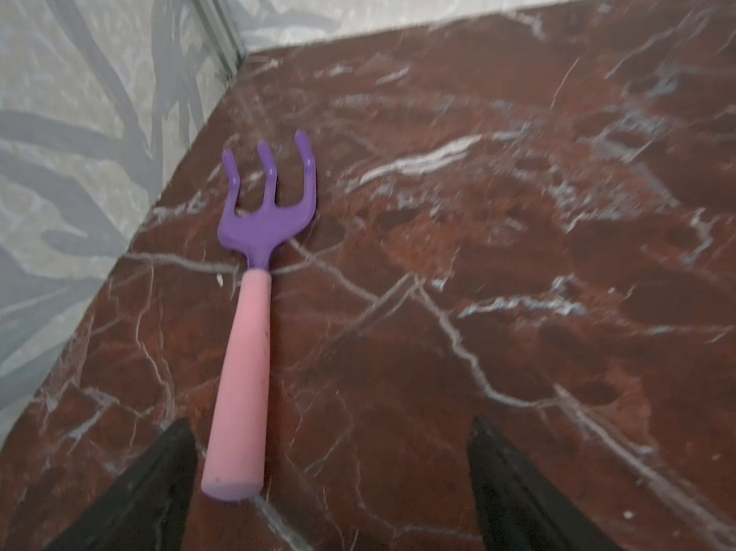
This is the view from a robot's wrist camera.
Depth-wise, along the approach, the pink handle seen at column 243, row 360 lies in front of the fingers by 7 cm.
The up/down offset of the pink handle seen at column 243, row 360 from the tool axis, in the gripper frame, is 4 cm down.
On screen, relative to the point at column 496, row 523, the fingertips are higher.
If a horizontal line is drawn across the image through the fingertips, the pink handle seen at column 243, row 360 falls above it.
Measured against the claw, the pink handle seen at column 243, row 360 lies left.
